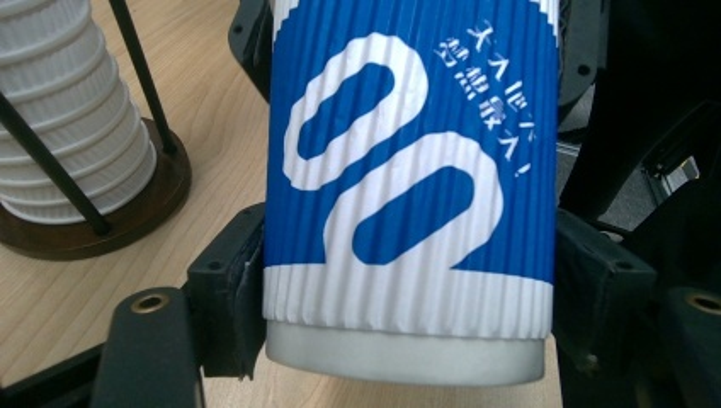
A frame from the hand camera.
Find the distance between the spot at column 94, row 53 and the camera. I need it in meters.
It's about 0.156 metres away.
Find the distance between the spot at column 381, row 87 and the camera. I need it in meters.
It's about 0.056 metres away.
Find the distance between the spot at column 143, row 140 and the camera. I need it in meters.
It's about 0.205 metres away.
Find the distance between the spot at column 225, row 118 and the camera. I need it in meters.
It's about 0.273 metres away.
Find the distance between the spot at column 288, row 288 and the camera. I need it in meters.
It's about 0.061 metres away.
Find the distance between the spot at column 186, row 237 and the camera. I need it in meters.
It's about 0.207 metres away.
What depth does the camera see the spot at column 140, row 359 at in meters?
Roughly 0.050 metres.
